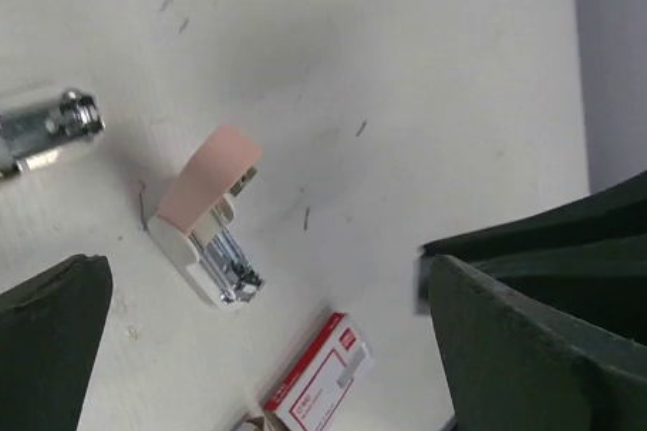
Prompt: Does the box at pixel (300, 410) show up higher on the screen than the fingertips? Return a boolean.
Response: false

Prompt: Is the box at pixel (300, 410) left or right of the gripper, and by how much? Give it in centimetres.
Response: right 1.7cm

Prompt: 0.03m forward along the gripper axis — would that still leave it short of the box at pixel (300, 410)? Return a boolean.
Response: false

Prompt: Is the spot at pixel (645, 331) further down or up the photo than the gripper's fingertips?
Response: down

